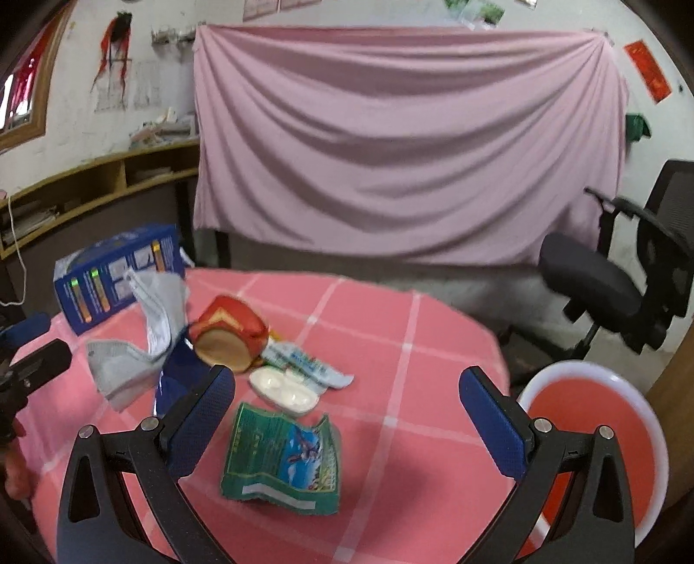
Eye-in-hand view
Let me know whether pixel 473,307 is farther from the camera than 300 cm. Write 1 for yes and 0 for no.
0
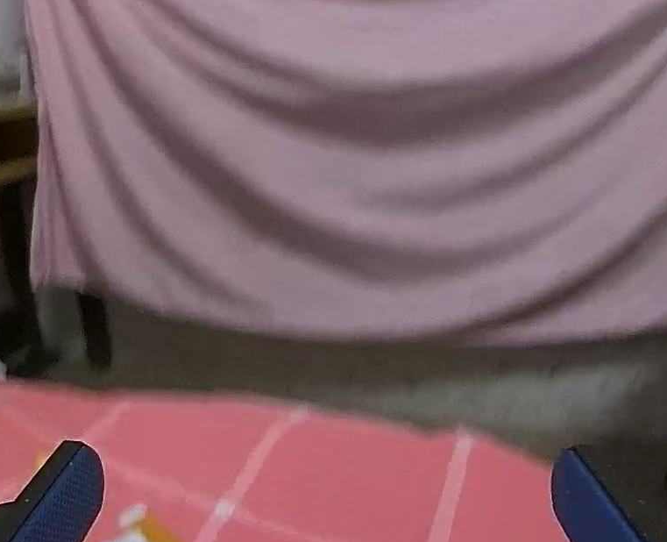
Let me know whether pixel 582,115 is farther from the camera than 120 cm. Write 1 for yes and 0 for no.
0
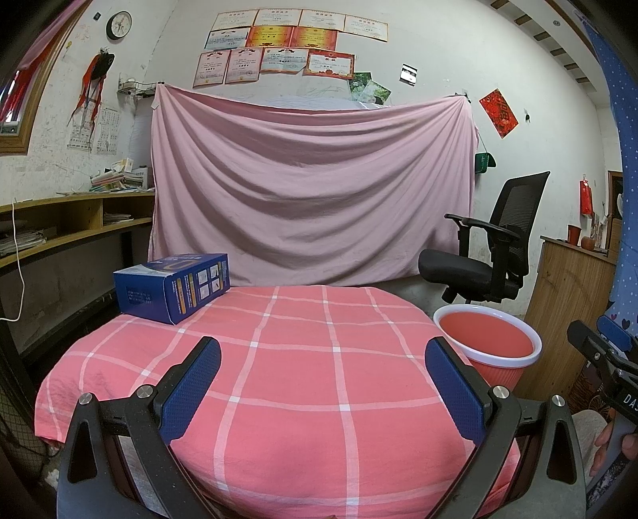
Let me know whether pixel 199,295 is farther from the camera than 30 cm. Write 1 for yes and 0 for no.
1
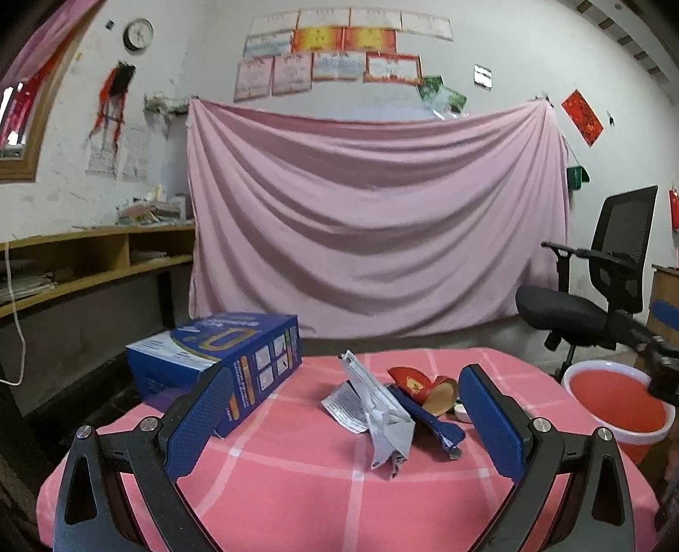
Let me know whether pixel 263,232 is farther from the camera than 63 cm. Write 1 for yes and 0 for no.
1
